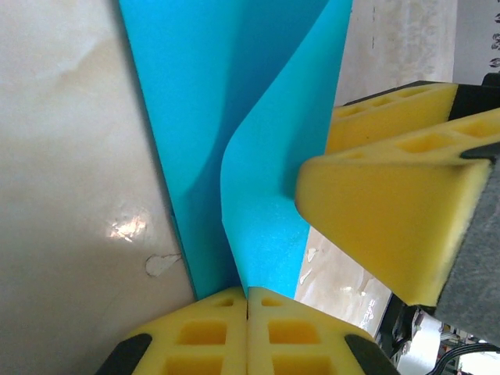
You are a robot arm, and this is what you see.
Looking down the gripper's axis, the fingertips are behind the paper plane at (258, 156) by 0.8 cm.
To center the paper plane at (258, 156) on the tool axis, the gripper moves 0.3 cm to the right and 4.4 cm up.
